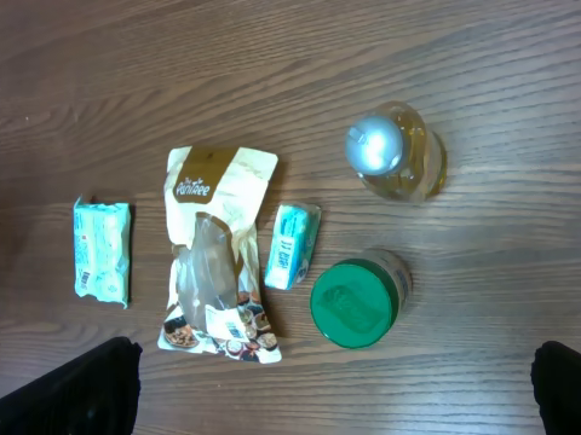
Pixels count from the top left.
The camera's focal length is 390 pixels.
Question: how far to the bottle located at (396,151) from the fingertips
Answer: 12.7 centimeters.

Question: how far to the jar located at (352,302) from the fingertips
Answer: 20.2 centimeters.

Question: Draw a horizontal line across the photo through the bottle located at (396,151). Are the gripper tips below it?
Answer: Yes.

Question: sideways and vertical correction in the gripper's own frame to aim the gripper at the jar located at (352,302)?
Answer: Right by 0.4 centimeters; down by 11.0 centimeters.

